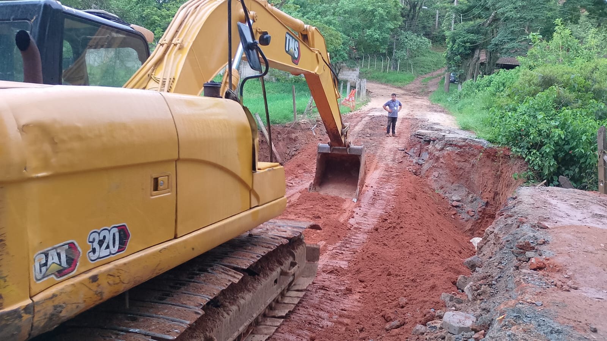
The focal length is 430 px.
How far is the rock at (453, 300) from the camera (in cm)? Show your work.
Endpoints: (440, 296), (463, 302)
Real size ≈ 23.9 cm
Apparent size = √((463 - 440)² + (302 - 296)²) = 24 px
Depth = focal length · real size / apparent size = 430 · 23.9 / 24 = 428.2 cm
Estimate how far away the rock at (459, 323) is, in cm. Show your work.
Endpoints: (442, 321), (476, 321)
Real size ≈ 27.5 cm
Apparent size = 476 - 442 = 34 px
Depth = focal length · real size / apparent size = 430 · 27.5 / 34 = 347.8 cm
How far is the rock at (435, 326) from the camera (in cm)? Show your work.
Endpoints: (426, 326), (442, 326)
Real size ≈ 14.2 cm
Apparent size = 442 - 426 = 16 px
Depth = focal length · real size / apparent size = 430 · 14.2 / 16 = 381.6 cm
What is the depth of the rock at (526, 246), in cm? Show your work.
Endpoints: (515, 246), (534, 246)
Real size ≈ 21.3 cm
Apparent size = 534 - 515 = 19 px
Depth = focal length · real size / apparent size = 430 · 21.3 / 19 = 482.1 cm
